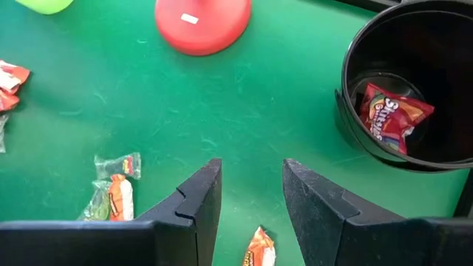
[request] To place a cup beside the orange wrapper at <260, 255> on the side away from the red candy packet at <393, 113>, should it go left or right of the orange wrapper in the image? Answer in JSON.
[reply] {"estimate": "left"}
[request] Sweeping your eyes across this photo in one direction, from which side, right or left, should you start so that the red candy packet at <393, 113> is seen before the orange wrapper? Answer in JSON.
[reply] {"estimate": "right"}
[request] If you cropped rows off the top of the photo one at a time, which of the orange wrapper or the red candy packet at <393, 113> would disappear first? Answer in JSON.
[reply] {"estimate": "the red candy packet"}
